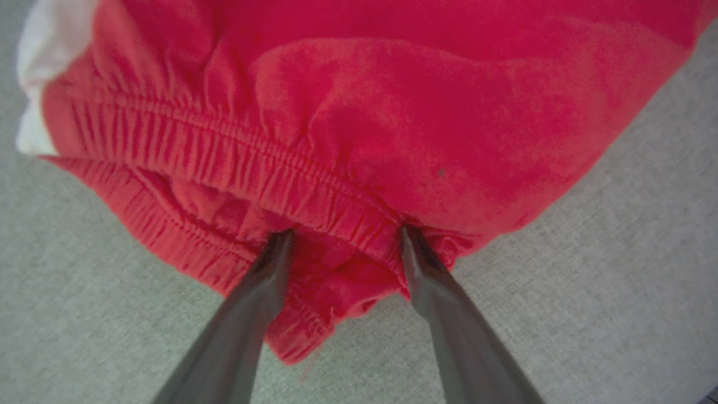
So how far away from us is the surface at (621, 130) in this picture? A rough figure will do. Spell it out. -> Ninety-four millimetres
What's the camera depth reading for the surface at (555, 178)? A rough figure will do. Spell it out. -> Ninety-four millimetres
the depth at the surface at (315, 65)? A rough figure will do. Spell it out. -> Eighty-nine millimetres
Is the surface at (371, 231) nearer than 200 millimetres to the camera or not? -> Yep
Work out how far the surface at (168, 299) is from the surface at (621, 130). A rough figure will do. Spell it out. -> One hundred seventy-three millimetres
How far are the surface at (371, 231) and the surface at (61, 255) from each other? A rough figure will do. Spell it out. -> One hundred seventeen millimetres
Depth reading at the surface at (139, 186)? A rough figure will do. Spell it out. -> Ninety-two millimetres
